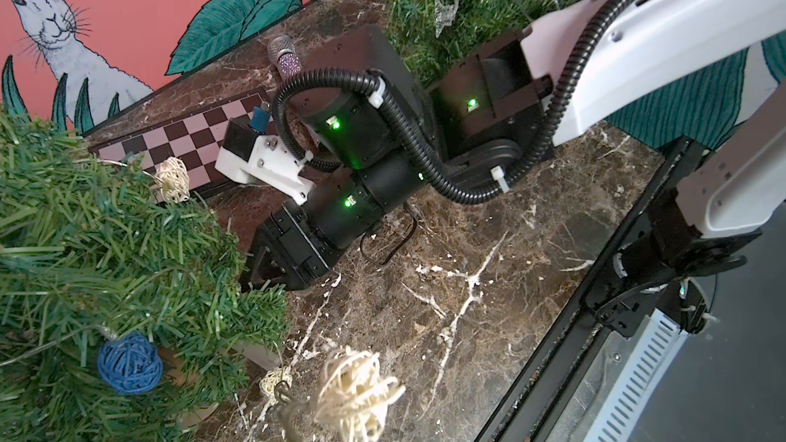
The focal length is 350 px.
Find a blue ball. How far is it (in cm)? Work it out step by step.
Location: (130, 364)
Endpoints: (119, 340), (141, 394)
Span in pixels = sqrt((141 - 119)**2 + (394 - 340)**2) = 58 px
True span ~ 2.7 cm
Distance from the camera = focal length * true span / span in pixels = 350 * 2.7 / 58 = 16.3 cm
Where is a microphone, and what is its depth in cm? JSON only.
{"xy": [282, 54], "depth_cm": 60.7}
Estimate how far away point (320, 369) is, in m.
0.433
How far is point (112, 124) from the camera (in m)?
0.581
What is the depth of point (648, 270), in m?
0.451
